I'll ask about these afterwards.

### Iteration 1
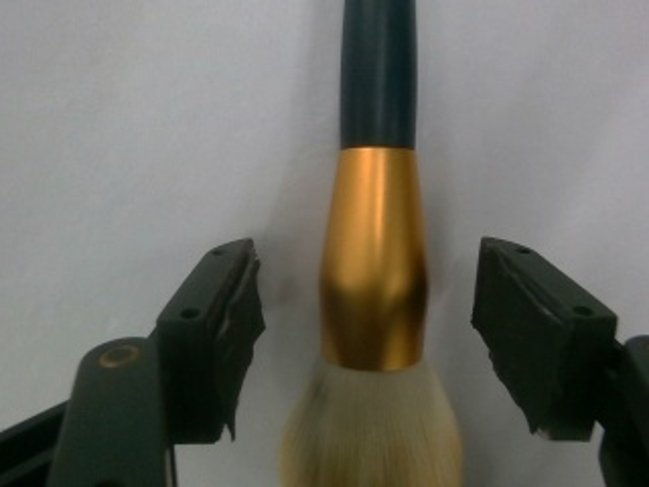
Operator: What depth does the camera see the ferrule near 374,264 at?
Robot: Along the camera's viewing axis, the ferrule near 374,264 is 0.083 metres out.
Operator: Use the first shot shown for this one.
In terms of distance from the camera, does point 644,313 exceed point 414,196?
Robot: yes
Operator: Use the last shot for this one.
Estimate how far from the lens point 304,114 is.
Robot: The camera is separated from point 304,114 by 0.107 metres.

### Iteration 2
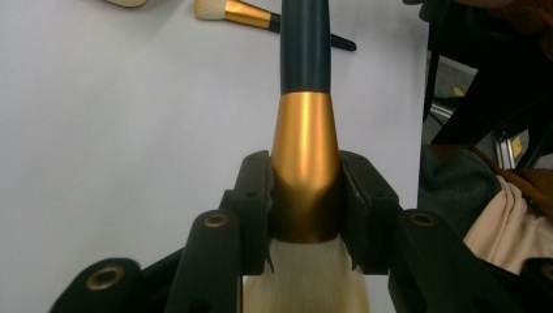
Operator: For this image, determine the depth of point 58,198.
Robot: Point 58,198 sits 0.176 metres from the camera.

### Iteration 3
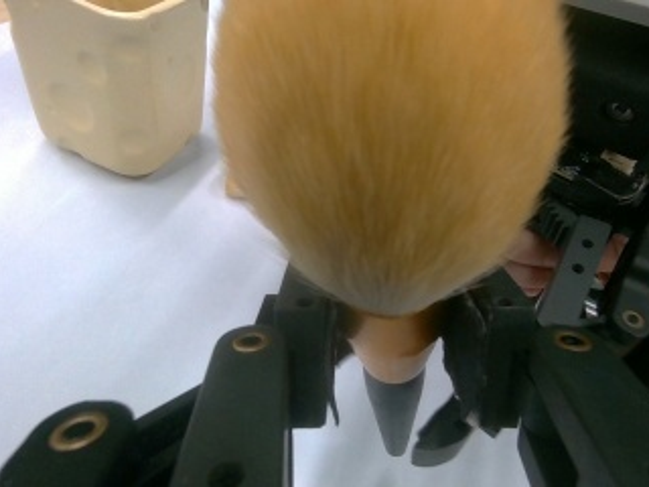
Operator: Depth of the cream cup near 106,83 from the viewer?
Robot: Relative to the camera, the cream cup near 106,83 sits at a depth of 0.232 metres.
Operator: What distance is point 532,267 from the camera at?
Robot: The range from the camera to point 532,267 is 0.178 metres.

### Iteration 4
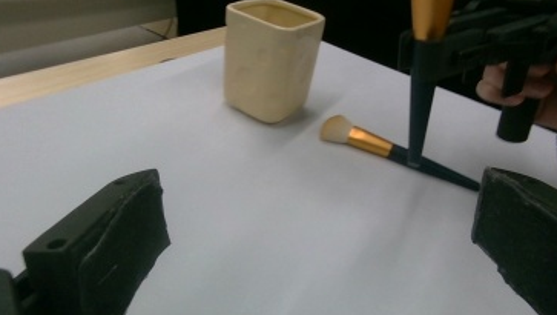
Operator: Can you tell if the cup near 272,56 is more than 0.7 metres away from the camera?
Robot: no
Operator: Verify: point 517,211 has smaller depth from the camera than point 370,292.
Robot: yes
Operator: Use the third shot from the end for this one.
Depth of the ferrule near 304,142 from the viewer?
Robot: From the look of it, the ferrule near 304,142 is 0.076 metres from the camera.

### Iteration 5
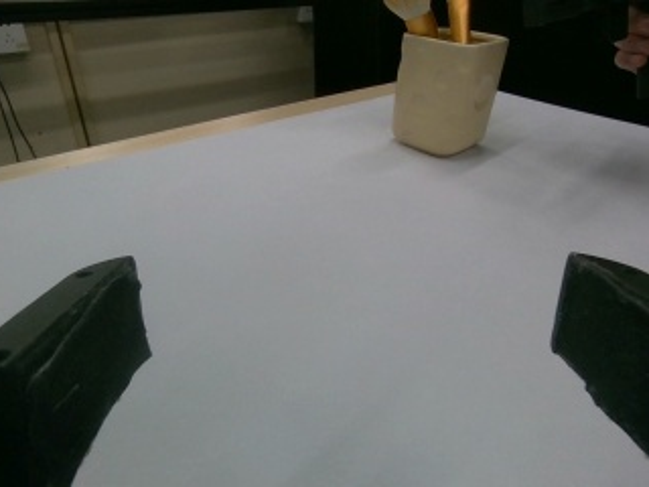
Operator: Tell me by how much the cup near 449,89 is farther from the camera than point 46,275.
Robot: The range offset of the cup near 449,89 beyond point 46,275 is 0.146 metres.
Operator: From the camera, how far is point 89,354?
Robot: The distance between the lens and point 89,354 is 0.073 metres.
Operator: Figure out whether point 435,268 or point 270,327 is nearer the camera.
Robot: Between point 270,327 and point 435,268, the one closer to the camera is point 270,327.
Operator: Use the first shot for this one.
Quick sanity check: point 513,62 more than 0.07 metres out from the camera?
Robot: yes
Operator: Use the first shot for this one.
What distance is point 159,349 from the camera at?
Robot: Relative to the camera, point 159,349 sits at a depth of 0.063 metres.
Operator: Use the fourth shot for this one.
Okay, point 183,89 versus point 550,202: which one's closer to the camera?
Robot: When point 183,89 and point 550,202 are compared by distance to the camera, the closer is point 550,202.
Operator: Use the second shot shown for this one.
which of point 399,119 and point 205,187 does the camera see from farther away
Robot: Ranking point 399,119 and point 205,187 by depth, the farther comes out as point 399,119.
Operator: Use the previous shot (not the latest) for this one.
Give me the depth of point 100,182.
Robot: From where the picture was taken, point 100,182 is about 0.269 metres away.
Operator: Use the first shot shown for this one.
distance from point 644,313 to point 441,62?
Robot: distance from point 644,313 to point 441,62 is roughly 0.091 metres
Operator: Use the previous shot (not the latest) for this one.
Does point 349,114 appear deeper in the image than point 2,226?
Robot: yes
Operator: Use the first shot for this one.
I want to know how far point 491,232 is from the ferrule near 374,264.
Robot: The direct distance between point 491,232 and the ferrule near 374,264 works out to 0.048 metres.
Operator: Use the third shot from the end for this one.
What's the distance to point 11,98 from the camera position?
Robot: The photo places point 11,98 at a depth of 0.308 metres.
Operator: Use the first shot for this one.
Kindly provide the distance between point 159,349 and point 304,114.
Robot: The distance of point 159,349 from point 304,114 is about 0.066 metres.
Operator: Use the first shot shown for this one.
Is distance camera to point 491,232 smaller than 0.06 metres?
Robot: no
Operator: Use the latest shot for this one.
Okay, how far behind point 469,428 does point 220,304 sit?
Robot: The camera's distance to point 220,304 is greater than its distance to point 469,428 by 0.056 metres.
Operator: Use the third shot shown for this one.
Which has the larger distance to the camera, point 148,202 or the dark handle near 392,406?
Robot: Comparing point 148,202 with the dark handle near 392,406, the object at greater depth is point 148,202.
